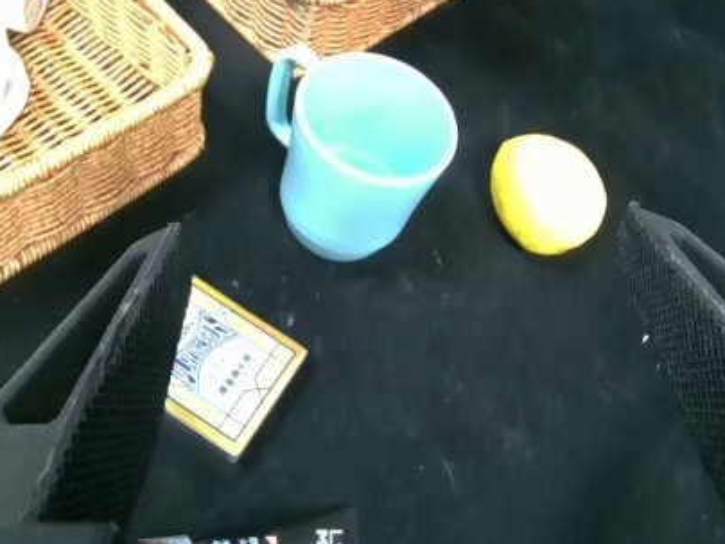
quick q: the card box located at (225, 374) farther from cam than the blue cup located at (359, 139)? no
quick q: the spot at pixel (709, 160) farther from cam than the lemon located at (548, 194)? yes
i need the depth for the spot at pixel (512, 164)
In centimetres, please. Around 35.3 cm.
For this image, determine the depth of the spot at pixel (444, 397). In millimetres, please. 317 mm or so.
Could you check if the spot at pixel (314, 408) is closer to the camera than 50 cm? yes
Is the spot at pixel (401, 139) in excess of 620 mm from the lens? no
